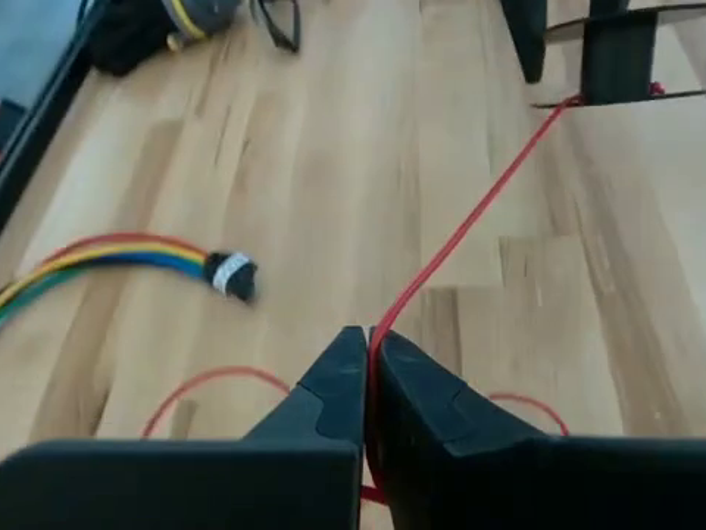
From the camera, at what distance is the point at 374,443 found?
92mm

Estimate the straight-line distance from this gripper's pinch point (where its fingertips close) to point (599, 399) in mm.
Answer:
166

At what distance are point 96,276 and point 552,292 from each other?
0.941 ft

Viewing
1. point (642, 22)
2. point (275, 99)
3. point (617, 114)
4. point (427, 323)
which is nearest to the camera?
point (642, 22)

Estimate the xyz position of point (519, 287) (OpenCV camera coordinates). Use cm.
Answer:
(9.0, 1.2, 26.3)

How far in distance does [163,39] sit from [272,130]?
17.6cm

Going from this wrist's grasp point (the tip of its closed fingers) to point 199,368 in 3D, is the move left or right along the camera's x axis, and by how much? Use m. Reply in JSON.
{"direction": "left", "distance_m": 0.092}

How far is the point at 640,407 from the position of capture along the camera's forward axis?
8.72 inches

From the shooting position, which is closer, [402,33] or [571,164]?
[571,164]

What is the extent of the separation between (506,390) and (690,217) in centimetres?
14.6

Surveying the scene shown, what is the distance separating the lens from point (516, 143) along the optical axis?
0.32 meters

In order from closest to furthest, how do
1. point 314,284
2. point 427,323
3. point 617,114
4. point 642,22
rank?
1. point 642,22
2. point 427,323
3. point 314,284
4. point 617,114

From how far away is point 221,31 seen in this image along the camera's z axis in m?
0.46

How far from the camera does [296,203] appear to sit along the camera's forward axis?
32.1 centimetres

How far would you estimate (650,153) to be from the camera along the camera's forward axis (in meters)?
0.30

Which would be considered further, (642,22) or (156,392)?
(156,392)

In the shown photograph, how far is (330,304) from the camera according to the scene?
0.28 meters

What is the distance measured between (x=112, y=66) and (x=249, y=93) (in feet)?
0.50

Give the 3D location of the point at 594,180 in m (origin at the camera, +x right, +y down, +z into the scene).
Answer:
(0.145, -0.051, 0.294)

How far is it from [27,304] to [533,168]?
13.65 inches

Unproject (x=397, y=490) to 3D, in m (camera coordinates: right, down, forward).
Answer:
(0.007, 0.038, 0.080)

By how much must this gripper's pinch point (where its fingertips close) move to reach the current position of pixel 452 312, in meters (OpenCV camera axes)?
(0.049, 0.006, 0.151)

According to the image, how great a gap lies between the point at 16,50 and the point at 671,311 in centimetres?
306.3

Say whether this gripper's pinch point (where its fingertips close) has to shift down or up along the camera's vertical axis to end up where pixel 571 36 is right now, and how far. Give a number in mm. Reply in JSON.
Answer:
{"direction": "up", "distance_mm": 123}

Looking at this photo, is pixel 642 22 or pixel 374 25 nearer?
pixel 642 22

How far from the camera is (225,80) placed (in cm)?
41.4

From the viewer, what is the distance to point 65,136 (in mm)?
410
